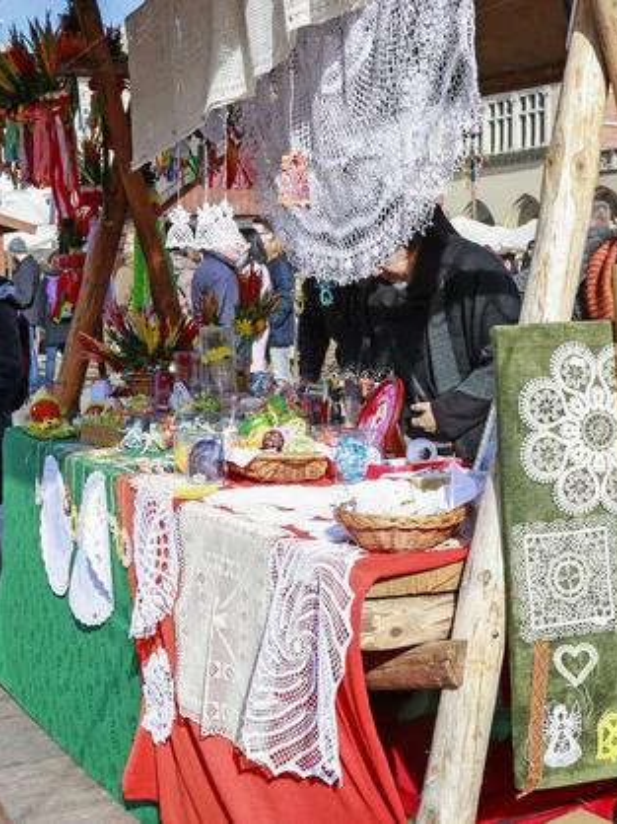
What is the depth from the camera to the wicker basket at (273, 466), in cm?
345.7
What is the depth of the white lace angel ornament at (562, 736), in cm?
243.8
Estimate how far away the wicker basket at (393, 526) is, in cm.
257.4
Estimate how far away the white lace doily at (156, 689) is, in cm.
324.0
